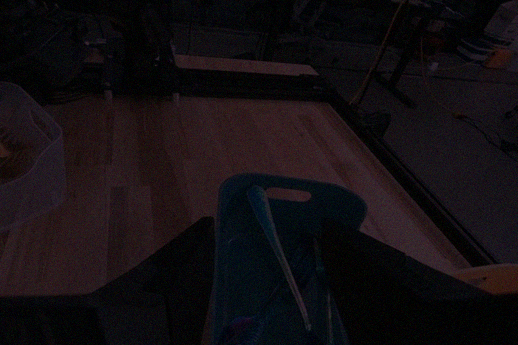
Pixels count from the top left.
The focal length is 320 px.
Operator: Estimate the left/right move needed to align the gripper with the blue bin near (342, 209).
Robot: Maybe 90 mm to the right.
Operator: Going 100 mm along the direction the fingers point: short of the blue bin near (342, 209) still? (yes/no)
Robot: Yes.
